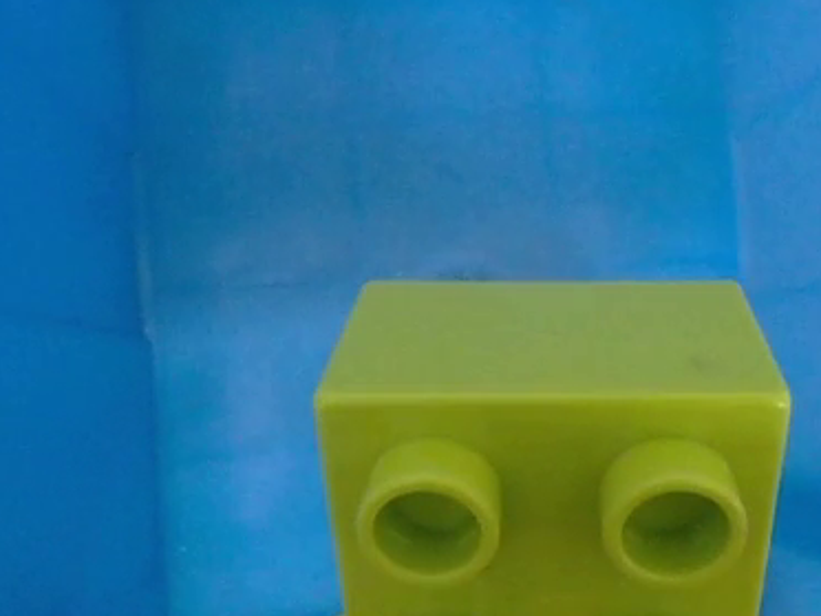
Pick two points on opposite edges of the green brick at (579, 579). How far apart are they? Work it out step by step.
Physical span ≈ 3.0 cm
Edges: (343, 579), (760, 579)
Span in pixels = 760 − 343 = 417 px
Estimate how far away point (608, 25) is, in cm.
18.9
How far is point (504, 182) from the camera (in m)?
0.183
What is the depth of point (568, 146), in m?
0.186
